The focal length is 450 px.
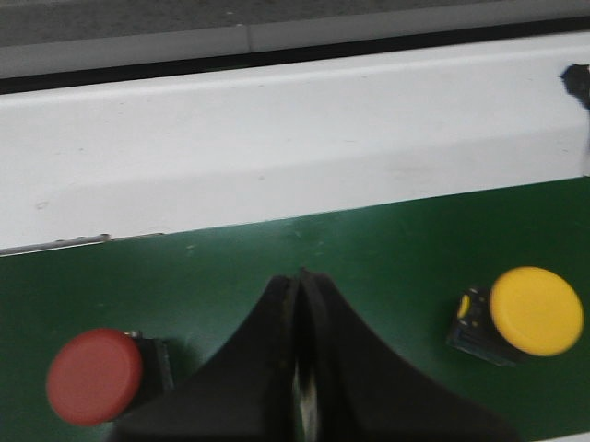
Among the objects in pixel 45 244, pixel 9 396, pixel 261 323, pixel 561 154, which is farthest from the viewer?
pixel 561 154

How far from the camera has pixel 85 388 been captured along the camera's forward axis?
0.621 feet

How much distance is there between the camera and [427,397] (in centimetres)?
6.6

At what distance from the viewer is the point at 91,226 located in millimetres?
359

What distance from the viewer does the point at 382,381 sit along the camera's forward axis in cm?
7.0

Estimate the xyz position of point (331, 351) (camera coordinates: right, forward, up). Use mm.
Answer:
(6, 80, -27)

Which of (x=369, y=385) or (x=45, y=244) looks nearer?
(x=369, y=385)

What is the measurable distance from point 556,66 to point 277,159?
27.1 centimetres

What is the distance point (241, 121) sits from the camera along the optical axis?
1.315ft

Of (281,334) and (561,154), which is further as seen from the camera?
(561,154)

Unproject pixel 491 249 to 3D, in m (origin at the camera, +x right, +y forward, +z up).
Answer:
(0.121, 0.280, -0.030)

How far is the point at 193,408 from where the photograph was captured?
6.2 centimetres

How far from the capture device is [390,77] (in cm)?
41.7

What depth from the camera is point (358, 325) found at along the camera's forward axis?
0.089 metres

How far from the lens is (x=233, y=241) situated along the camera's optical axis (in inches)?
11.22

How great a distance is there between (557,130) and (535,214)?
14.0 cm

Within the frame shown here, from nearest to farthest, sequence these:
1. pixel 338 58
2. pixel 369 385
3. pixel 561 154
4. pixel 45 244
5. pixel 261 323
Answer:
pixel 369 385 < pixel 261 323 < pixel 45 244 < pixel 561 154 < pixel 338 58

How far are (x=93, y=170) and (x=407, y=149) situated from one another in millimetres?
264

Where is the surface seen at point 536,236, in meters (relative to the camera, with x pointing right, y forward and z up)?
(0.149, 0.282, -0.022)

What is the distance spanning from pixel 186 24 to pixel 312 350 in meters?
0.336

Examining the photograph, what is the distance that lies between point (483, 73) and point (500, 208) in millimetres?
180

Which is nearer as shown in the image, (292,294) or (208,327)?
(292,294)

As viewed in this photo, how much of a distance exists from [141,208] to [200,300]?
0.127 m
